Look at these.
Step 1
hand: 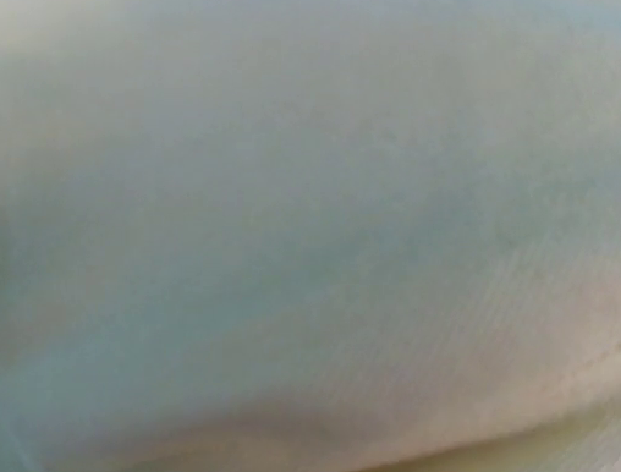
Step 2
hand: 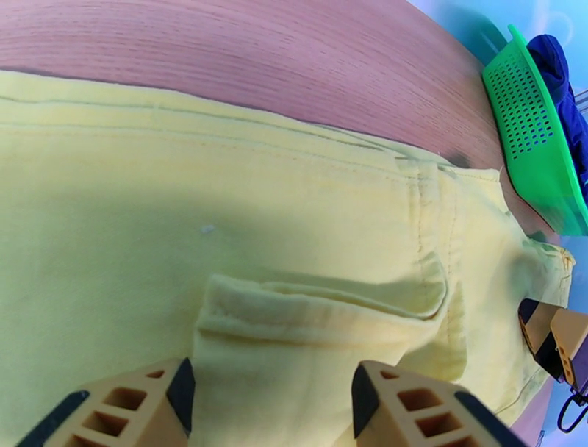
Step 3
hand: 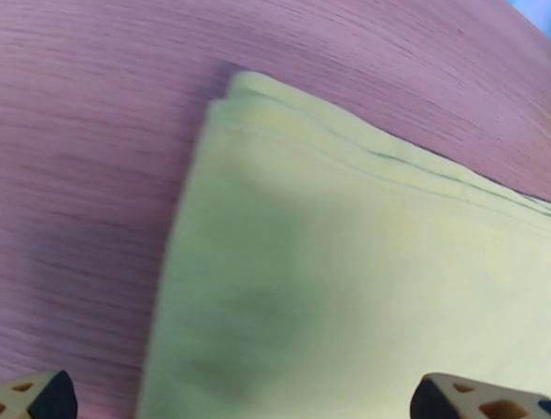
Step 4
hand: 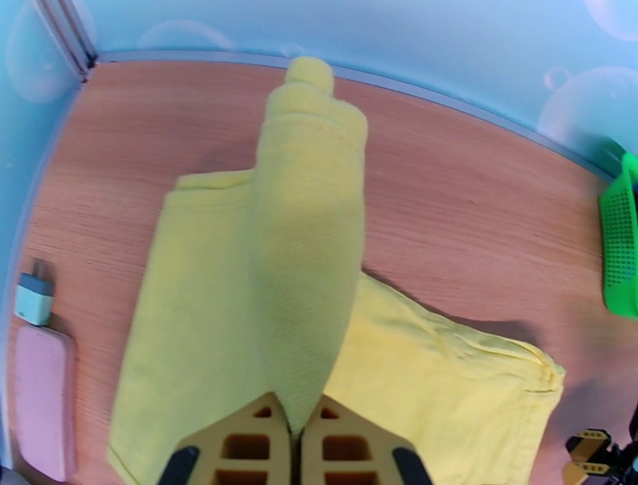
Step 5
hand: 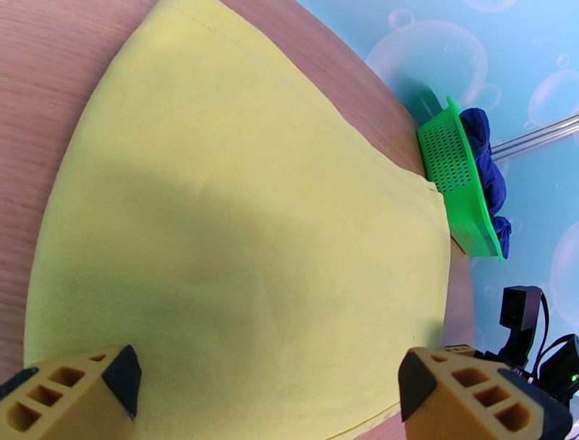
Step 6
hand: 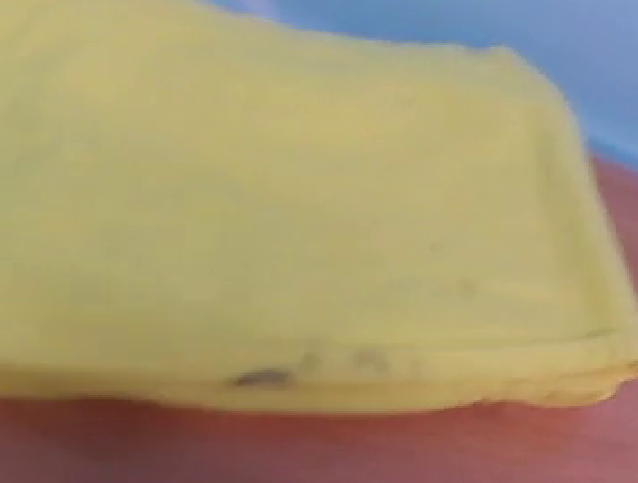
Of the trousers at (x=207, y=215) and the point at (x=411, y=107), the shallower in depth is the trousers at (x=207, y=215).
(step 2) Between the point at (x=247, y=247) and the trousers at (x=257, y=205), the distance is 19 millimeters.
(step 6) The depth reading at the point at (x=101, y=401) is 267 millimeters.
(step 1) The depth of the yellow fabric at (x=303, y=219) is 120 millimeters.
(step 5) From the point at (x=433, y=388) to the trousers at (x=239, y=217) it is 114 millimeters.
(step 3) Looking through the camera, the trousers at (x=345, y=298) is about 157 millimeters away.
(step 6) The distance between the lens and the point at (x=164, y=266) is 283 millimeters.
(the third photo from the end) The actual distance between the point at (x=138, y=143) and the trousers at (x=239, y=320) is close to 221 millimeters.
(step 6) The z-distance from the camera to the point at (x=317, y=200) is 323 millimeters.
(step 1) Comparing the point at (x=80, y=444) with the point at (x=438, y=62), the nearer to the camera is the point at (x=80, y=444).
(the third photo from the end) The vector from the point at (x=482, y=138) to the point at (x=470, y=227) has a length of 122 millimeters.
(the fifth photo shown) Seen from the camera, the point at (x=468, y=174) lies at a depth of 388 millimeters.
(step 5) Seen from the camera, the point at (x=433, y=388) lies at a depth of 67 millimeters.
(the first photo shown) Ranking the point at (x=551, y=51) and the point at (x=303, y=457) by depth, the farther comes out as the point at (x=551, y=51).
